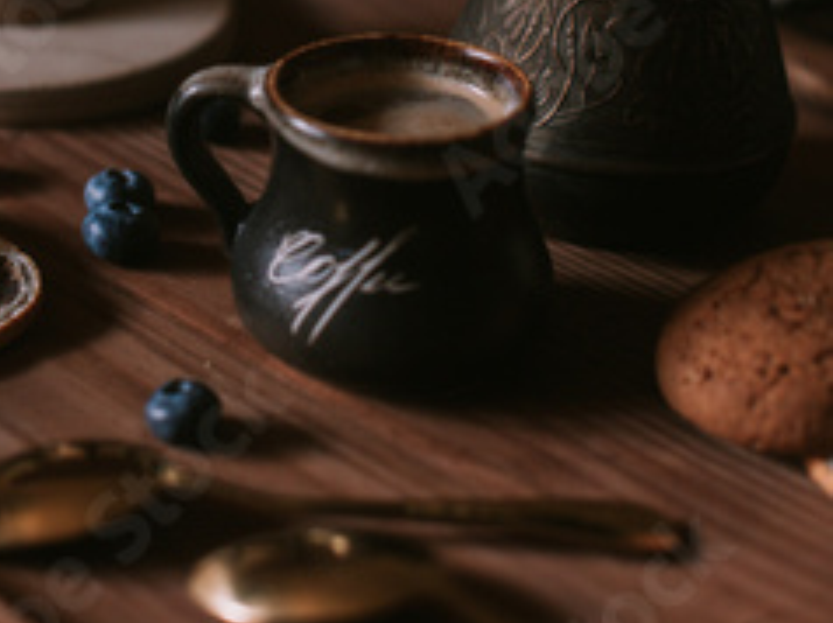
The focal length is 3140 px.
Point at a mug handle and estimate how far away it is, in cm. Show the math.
Pixel: (197, 138)
Edge pixels: (215, 64), (225, 243)
Size in the image = sqrt((225 - 215)^2 + (243 - 64)^2) = 179 px
True size: about 3.5 cm
Distance = focal length * true size / size in the image = 3140 * 3.5 / 179 = 61.4 cm
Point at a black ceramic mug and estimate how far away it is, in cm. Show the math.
Pixel: (376, 208)
Edge pixels: (278, 61), (488, 365)
Size in the image = sqrt((488 - 278)^2 + (365 - 61)^2) = 369 px
True size: about 7.0 cm
Distance = focal length * true size / size in the image = 3140 * 7.0 / 369 = 59.6 cm
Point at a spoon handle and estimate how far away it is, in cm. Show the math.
Pixel: (533, 519)
Edge pixels: (302, 502), (691, 533)
Size in the image = sqrt((691 - 302)^2 + (533 - 502)^2) = 390 px
True size: about 7.1 cm
Distance = focal length * true size / size in the image = 3140 * 7.1 / 390 = 57.2 cm
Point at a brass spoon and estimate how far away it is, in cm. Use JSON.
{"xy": [145, 477], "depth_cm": 57.7}
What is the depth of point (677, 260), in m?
0.661
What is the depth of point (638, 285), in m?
0.651
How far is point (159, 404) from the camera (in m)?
0.597
